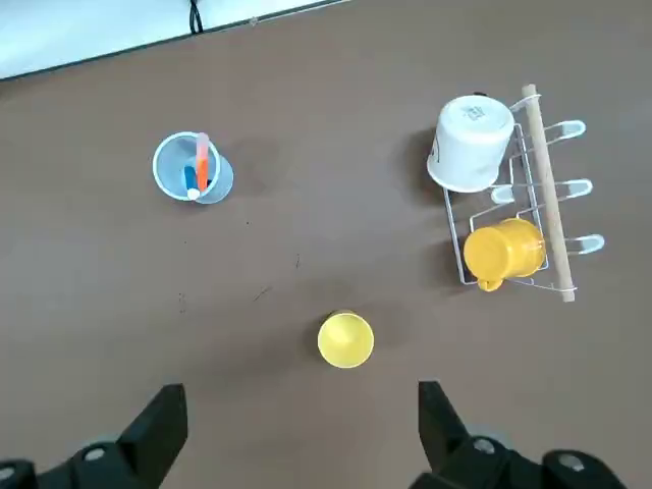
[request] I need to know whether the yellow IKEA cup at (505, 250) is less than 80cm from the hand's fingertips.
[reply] yes
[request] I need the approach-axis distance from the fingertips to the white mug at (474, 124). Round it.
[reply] 32cm ahead.
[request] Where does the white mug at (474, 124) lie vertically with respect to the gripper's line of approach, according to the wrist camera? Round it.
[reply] Move 16cm up.
